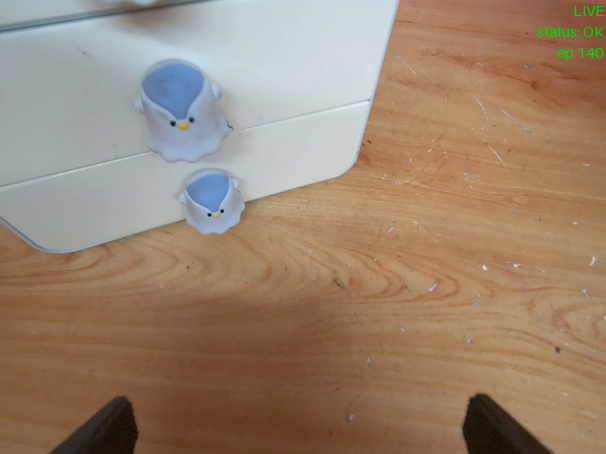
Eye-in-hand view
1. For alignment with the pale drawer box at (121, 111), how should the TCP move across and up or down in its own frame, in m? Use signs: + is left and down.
(0.063, -0.066)
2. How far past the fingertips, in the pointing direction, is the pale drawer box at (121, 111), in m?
0.062
